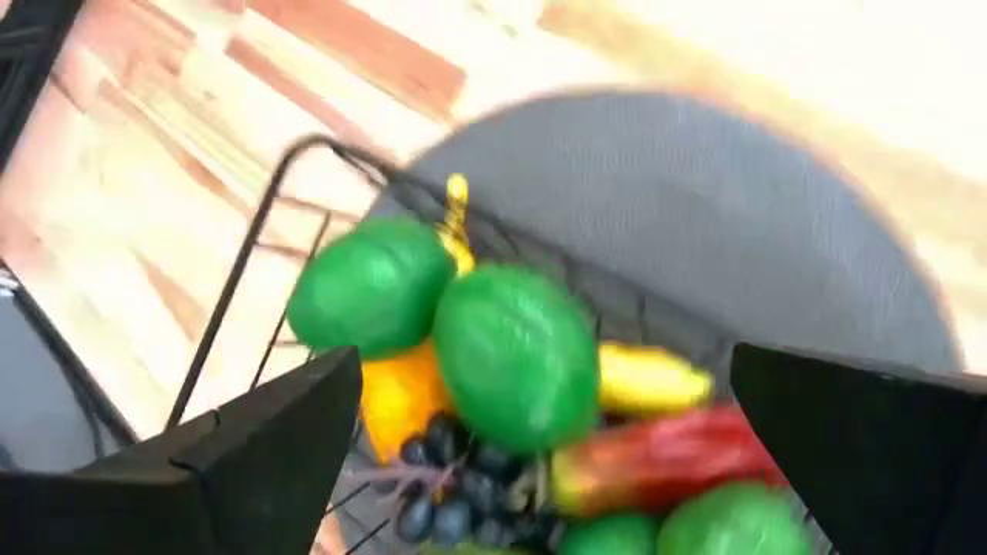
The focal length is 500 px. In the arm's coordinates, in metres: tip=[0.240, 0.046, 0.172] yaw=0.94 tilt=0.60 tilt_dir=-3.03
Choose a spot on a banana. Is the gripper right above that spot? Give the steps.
Banana: at (648, 378)
Spot straight below the gripper: (661, 332)
Error right in the image ≈ -0.001 m
Error up in the image ≈ -0.021 m
Image right, in the arm's axes = (cos(yaw), sin(yaw)) = (cos(0.94), sin(0.94)) = (0.590, 0.808)
Image up, in the arm's axes = (-sin(yaw), cos(yaw)) = (-0.808, 0.590)
Move = error right × image right + error up × image up = -0.001 × (0.590, 0.808) + (-0.021) × (-0.808, 0.590) = (0.016, -0.013) m
New position = tip + move = (0.240, 0.046) + (0.016, -0.013) = (0.256, 0.033) m
Distance to move = √(0.016² + (-0.013)²) = 0.021 m
Lined up (within 0.02 m)? 0.021 ≥ 0.02, so no
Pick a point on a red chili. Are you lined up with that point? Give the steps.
Red chili: at (663, 454)
Spot straight below the gripper: (661, 332)
Error right in the image ≈ 0.010 m
Error up in the image ≈ -0.046 m
Image right, in the arm's axes = (cos(yaw), sin(yaw)) = (cos(0.94), sin(0.94)) = (0.590, 0.808)
Image up, in the arm's axes = (-sin(yaw), cos(yaw)) = (-0.808, 0.590)
Move = error right × image right + error up × image up = 0.010 × (0.590, 0.808) + (-0.046) × (-0.808, 0.590) = (0.043, -0.019) m
New position = tip + move = (0.240, 0.046) + (0.043, -0.019) = (0.283, 0.027) m
Distance to move = √(0.043² + (-0.019)²) = 0.047 m
Lined up (within 0.02 m)? 0.047 ≥ 0.02, so no
